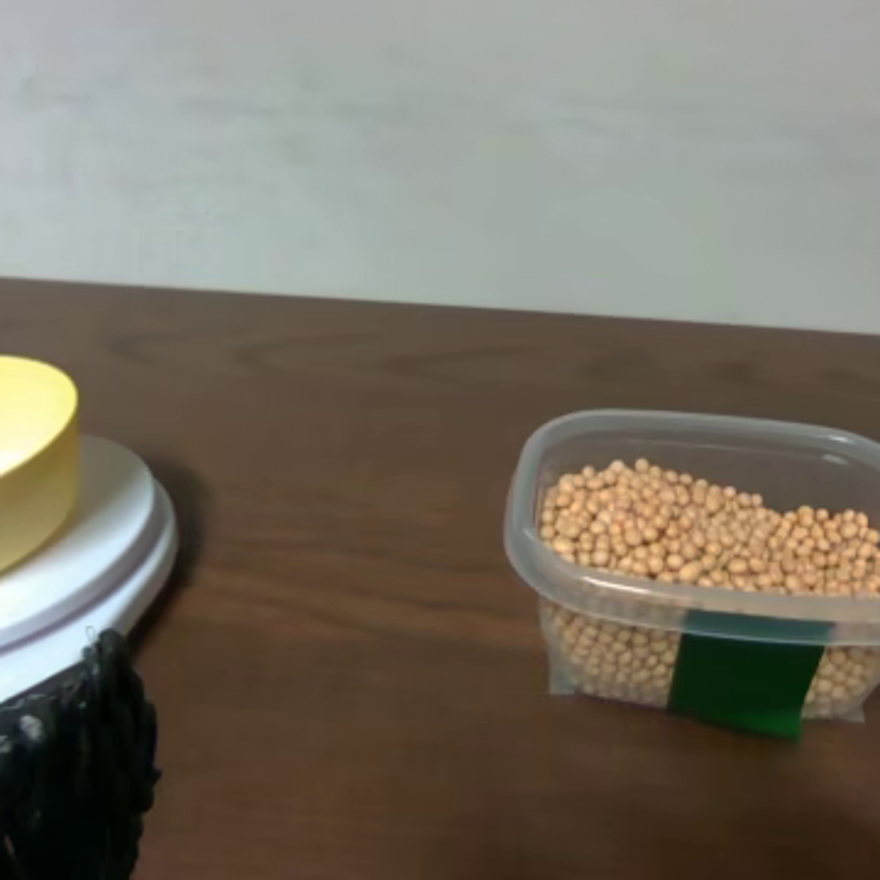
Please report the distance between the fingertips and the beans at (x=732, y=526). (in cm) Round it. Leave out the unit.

22

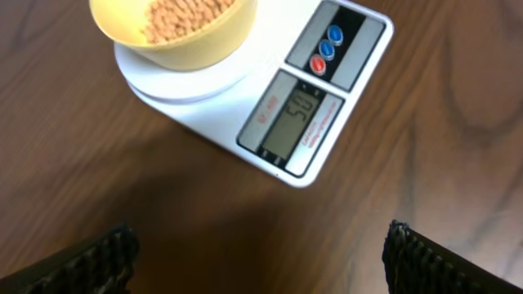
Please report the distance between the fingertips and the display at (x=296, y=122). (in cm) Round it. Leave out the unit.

11

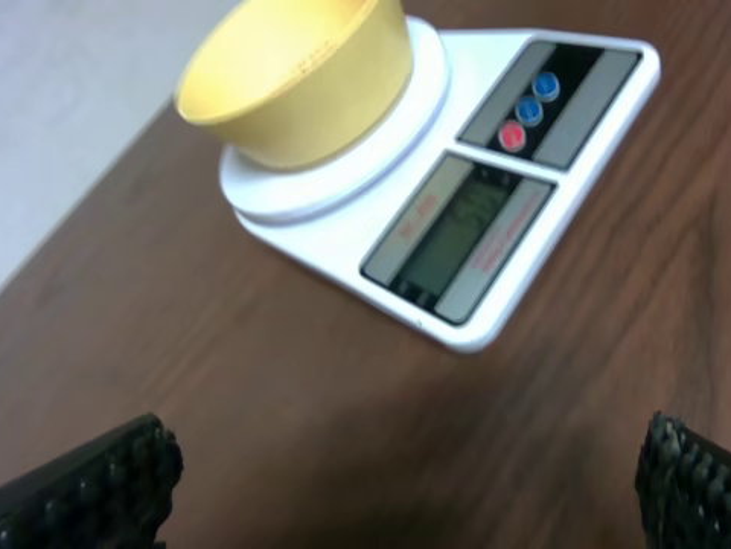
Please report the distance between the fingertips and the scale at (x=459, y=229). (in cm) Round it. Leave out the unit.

12

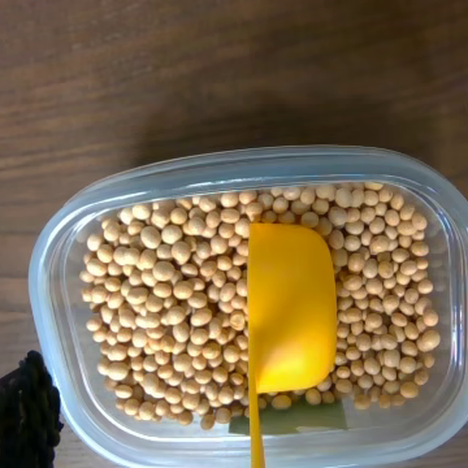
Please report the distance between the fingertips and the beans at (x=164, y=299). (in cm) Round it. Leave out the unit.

8

